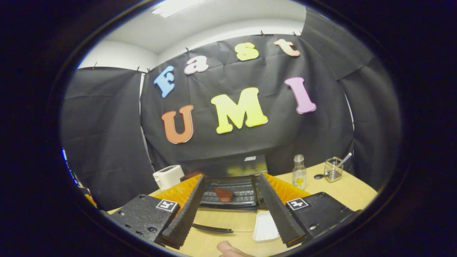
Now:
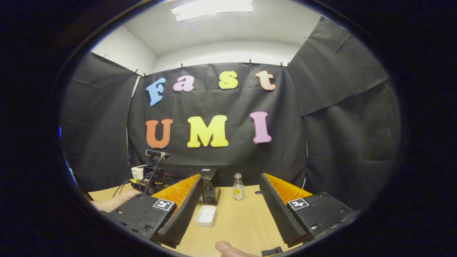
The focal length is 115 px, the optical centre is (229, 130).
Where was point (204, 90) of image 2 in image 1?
[221, 65]
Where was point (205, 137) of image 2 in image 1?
[238, 117]
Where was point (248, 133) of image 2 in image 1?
[288, 103]
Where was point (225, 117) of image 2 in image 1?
[256, 90]
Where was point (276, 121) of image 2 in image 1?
[314, 87]
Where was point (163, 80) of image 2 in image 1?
[171, 68]
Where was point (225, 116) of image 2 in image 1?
[255, 88]
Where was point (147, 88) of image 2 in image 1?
[155, 81]
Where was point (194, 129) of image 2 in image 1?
[221, 110]
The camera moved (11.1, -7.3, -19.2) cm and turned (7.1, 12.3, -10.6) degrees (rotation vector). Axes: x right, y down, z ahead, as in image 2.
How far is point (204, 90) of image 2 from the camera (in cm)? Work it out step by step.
Same point in image 1: (221, 65)
Lens distortion: too large to triangulate
Estimated depth: about 104.8 cm
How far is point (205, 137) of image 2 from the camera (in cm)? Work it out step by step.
Same point in image 1: (238, 117)
Lens distortion: small
With the camera's turn undone = (238, 117) rotated by (-7.1, -12.3, 10.6) degrees = (214, 131)
Parallax in x = 214 - 205 = 9 px, too small to triangulate
Estimated depth: about 95.9 cm
